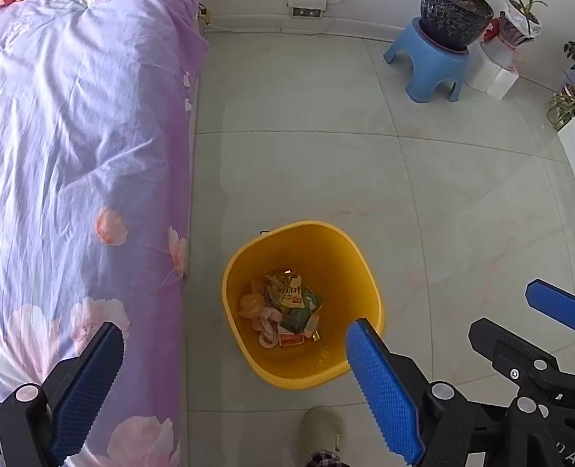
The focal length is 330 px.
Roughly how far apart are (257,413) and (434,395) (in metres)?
0.76

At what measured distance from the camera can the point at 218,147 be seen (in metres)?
0.94

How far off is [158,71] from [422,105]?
39.11 inches

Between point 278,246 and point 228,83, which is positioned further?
point 228,83

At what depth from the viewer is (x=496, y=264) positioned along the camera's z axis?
3.007ft

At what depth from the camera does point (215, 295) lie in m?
0.80

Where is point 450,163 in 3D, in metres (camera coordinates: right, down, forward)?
(0.572, -0.238, 1.017)

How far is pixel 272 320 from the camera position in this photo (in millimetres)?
621

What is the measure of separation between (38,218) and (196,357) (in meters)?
0.54

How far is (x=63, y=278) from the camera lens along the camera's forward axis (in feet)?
0.99

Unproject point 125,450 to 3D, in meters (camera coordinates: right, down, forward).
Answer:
(-0.173, 0.248, 0.277)

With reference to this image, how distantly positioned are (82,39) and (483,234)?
1.19 meters

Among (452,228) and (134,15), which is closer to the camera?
(134,15)

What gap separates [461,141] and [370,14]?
612 mm

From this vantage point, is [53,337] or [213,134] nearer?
[53,337]

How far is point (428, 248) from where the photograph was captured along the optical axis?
903 millimetres

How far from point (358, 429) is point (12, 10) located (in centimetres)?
150.4

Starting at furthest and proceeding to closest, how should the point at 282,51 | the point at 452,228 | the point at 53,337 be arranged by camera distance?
the point at 282,51 → the point at 452,228 → the point at 53,337

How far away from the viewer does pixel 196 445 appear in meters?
0.66

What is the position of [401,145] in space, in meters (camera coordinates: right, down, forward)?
(0.385, -0.285, 1.013)

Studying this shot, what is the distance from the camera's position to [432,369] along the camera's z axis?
31.13 inches

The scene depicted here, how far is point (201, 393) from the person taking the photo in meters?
0.71

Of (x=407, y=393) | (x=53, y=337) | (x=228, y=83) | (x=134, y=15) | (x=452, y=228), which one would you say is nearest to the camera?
(x=407, y=393)
